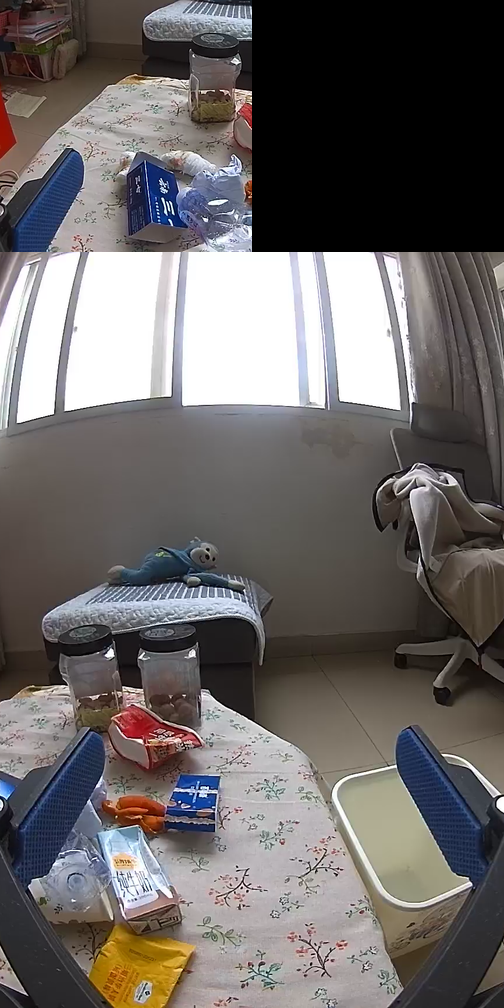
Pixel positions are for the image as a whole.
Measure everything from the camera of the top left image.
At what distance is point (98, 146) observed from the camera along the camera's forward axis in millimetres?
537

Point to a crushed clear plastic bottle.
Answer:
(245, 228)

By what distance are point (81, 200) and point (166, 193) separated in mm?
136

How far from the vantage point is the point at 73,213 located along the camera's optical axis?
409mm

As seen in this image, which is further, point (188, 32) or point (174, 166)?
point (188, 32)

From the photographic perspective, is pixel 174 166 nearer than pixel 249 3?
Yes

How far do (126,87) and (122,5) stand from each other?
901mm

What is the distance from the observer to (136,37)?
1.499 metres

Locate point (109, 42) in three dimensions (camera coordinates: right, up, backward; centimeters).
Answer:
(-10.3, 46.4, -156.9)

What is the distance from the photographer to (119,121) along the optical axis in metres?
0.598

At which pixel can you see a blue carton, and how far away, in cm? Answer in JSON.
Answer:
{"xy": [153, 201], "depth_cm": 35.0}

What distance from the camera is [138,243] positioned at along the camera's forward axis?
0.357 m

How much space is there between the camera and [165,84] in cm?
68.4

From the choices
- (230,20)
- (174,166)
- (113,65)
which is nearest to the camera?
(174,166)

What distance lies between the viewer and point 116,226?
1.255 ft

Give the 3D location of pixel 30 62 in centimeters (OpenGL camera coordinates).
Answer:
(-50.3, 29.9, -138.4)

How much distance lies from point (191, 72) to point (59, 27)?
100.7 cm

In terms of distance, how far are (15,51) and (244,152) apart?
123.7cm

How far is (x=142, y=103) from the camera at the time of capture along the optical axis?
0.646 metres
